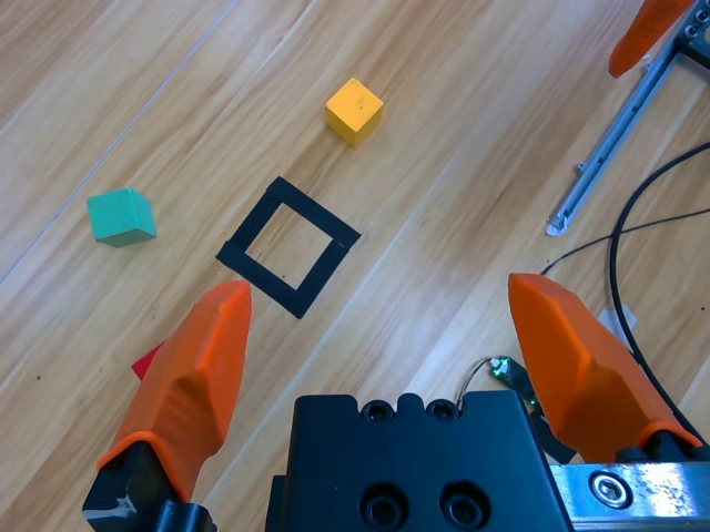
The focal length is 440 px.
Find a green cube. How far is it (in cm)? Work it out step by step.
Pixel: (120, 216)
Opposite edges: (91, 224), (152, 210)
Apparent size = sqrt((152 - 91)^2 + (224 - 210)^2) = 63 px
Real size ≈ 5.4 cm
Distance from the camera = focal length * real size / apparent size = 440 * 5.4 / 63 = 37.7 cm
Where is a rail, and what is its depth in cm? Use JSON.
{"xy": [621, 122], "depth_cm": 44.4}
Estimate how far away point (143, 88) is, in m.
0.45
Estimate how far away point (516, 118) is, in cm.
44.9
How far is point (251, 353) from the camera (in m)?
0.41
